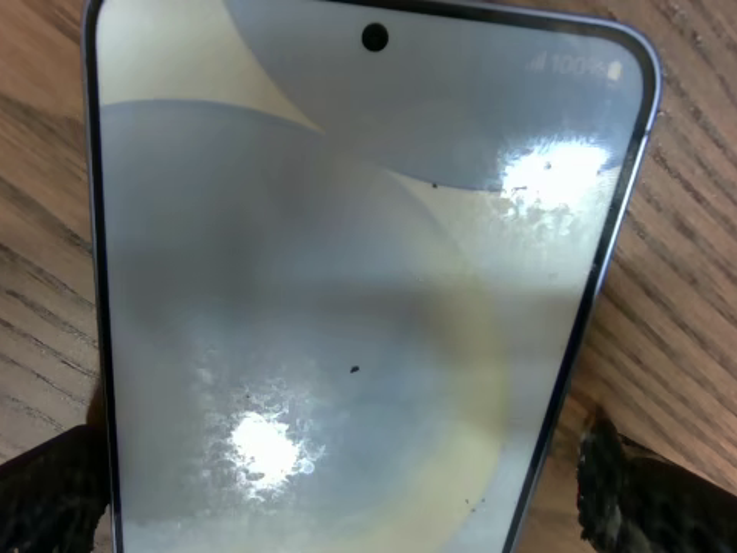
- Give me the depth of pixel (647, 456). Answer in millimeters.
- About 82 millimeters.
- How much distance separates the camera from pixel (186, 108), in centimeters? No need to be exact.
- It's 7 centimeters away.
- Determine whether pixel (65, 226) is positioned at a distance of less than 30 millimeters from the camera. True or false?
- false
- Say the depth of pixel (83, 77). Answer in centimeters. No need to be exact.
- 7 centimeters, roughly.
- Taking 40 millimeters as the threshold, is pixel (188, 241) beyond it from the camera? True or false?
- true
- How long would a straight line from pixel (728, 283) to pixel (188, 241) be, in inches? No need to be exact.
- Estimated: 4 inches.
